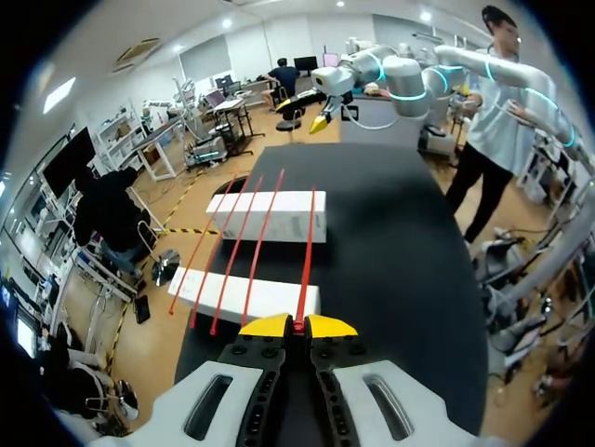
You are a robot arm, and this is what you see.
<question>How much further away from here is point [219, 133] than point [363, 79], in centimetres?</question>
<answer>about 195.5 cm</answer>
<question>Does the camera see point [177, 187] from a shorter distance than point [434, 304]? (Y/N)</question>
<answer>N</answer>
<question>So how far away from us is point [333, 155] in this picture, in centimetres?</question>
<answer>about 72.6 cm</answer>
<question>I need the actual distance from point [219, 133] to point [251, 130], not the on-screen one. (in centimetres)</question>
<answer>about 62.1 cm</answer>
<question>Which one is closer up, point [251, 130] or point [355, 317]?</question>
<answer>point [355, 317]</answer>
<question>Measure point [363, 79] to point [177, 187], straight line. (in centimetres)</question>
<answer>about 267.6 cm</answer>
